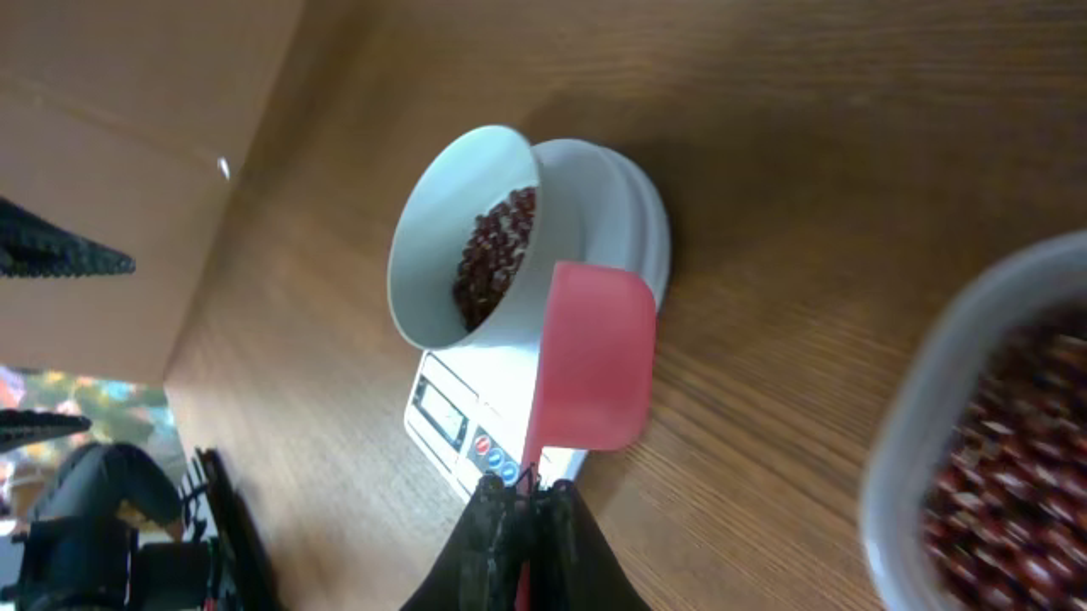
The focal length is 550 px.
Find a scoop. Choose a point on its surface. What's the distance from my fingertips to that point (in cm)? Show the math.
Where the fingertips would meet: pixel (537, 507), depth ≈ 9.5 cm
Scoop: pixel (595, 370), depth ≈ 10.9 cm
Ahead = object depth − fingertip depth = 10.9 − 9.5 = 1.4 cm
Right of the fingertips ≈ 1.1 cm
Down from the fingertips ≈ -2.2 cm
Total distance = √(ahead² + right² + down²) = √(1.4² + 1.1² + (-2.2)²) = 2.8 cm
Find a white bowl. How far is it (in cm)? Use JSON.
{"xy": [1040, 279], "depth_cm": 13.1}
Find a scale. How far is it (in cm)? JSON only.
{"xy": [469, 399], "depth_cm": 34.2}
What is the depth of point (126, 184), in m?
0.846
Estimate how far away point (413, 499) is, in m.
0.390
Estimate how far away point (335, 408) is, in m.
0.502
